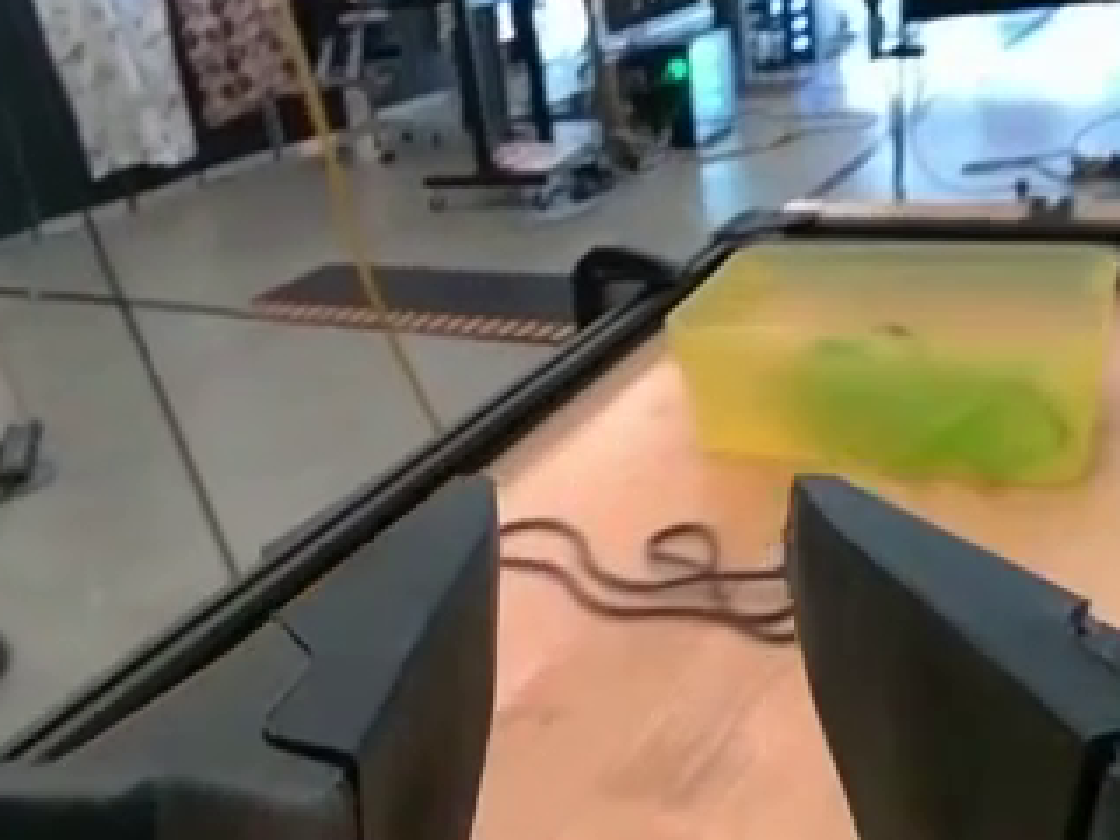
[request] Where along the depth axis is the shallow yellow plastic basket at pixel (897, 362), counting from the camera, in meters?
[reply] Approx. 0.472 m
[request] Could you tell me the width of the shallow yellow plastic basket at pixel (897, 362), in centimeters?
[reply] Approx. 17.4 cm
